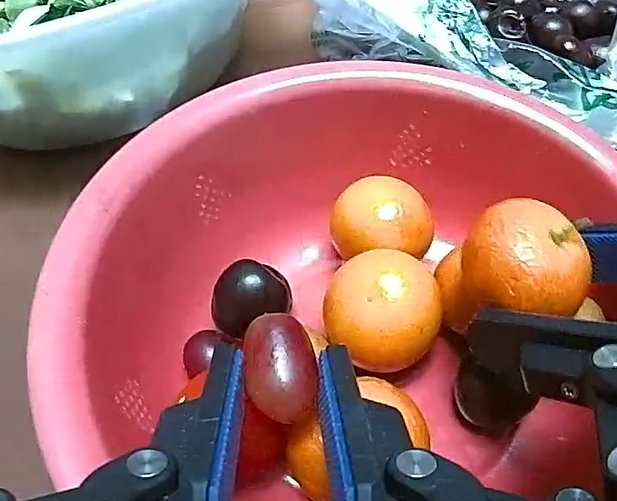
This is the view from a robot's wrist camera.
i need the depth for pixel <239, 164>
Report lengths in m. Answer in JSON.
=> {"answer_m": 0.181}
Which is more close to camera, pixel <530, 339> or the red bowl at <157, 211>? Answer in JSON.
=> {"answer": "pixel <530, 339>"}
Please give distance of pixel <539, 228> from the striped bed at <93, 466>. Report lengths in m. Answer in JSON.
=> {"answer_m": null}
I'd like the distance from the camera to pixel <176, 54>. Report lengths in m. Answer in JSON.
=> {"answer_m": 0.215}
Check whether the camera can see a dark red grape tomato. Answer in JSON.
=> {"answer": true}
